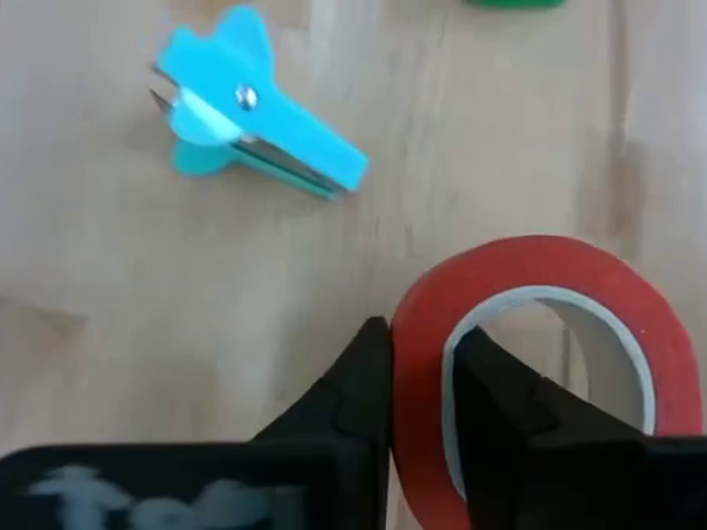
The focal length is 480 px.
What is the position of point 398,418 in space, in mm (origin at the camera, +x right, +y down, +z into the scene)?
(8, 28, 87)

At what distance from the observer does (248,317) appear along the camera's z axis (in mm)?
133

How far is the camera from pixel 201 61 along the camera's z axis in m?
0.101

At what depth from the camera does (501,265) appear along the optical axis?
93 mm

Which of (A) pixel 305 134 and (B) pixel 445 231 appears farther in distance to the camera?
(B) pixel 445 231

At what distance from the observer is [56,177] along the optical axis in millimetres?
135

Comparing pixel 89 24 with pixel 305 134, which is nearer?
pixel 305 134

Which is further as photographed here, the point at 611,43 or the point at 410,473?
the point at 611,43

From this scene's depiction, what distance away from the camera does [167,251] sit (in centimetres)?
13.4

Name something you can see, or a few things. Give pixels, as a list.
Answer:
- red tape [544,370]

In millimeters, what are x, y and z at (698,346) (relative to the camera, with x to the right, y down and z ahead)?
(107, 25, 141)

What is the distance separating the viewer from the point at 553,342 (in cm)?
13.8

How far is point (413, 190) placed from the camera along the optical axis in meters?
0.142

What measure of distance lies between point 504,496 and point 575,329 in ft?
0.179

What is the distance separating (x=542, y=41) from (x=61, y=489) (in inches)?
6.66

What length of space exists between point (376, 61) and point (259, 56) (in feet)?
0.172

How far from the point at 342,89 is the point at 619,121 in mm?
90

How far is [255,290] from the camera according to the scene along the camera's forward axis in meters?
0.135
